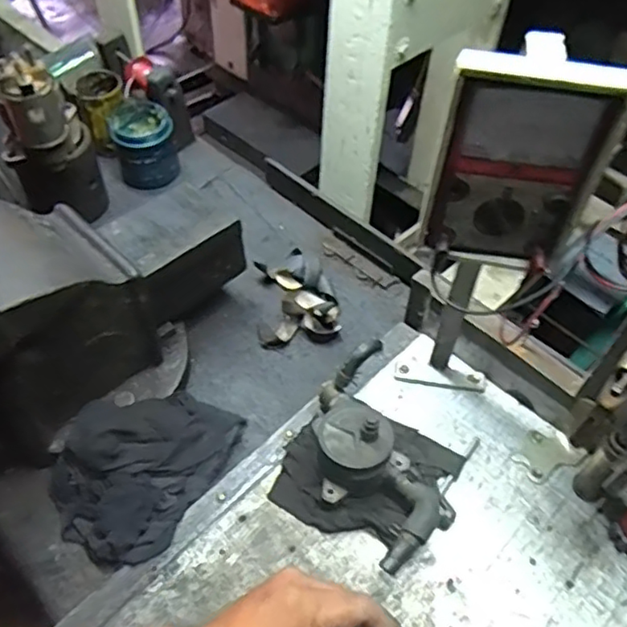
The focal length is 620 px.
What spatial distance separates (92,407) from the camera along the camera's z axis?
68.9 cm

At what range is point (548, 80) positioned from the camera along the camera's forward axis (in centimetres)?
41.9

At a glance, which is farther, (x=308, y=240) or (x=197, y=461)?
(x=308, y=240)

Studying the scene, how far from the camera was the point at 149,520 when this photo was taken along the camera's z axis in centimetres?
63.2

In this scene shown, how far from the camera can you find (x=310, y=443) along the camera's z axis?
2.279 feet

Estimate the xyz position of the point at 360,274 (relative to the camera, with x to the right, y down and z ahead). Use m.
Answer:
(0.069, -0.057, 0.908)

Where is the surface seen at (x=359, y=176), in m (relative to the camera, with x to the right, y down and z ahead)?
(0.077, -0.229, 1.041)

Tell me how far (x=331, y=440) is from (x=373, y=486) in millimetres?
64

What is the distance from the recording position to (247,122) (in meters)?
1.421

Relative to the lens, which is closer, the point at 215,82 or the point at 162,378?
the point at 162,378

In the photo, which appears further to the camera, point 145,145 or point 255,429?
point 145,145

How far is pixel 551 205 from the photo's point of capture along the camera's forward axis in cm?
50.0

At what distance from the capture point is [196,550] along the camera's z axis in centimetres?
62.2

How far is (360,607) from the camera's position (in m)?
0.384

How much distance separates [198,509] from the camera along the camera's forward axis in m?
0.653

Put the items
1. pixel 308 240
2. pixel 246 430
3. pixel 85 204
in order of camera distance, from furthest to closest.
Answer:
pixel 308 240 > pixel 85 204 > pixel 246 430

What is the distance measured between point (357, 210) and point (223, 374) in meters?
0.443

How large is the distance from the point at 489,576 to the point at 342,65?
2.353 feet

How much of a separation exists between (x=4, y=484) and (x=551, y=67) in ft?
2.172

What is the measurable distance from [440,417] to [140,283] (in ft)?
1.215

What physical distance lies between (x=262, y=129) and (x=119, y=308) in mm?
886

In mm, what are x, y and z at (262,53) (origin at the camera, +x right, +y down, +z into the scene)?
(-218, -1111, 2659)

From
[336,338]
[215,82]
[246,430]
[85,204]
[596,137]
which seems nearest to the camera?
[596,137]
